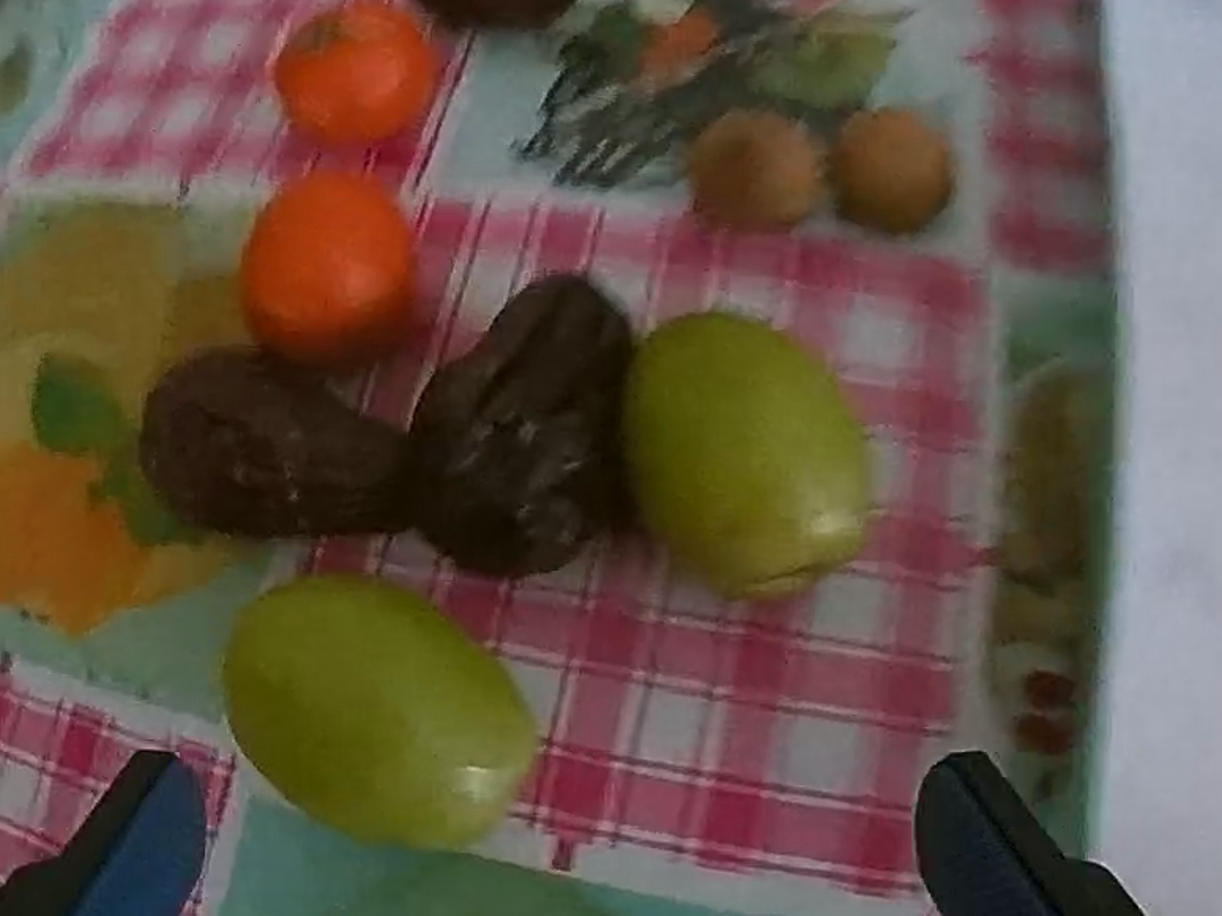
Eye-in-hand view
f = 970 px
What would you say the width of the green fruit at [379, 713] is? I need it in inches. 2.0in.
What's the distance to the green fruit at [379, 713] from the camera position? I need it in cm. 13.5cm.
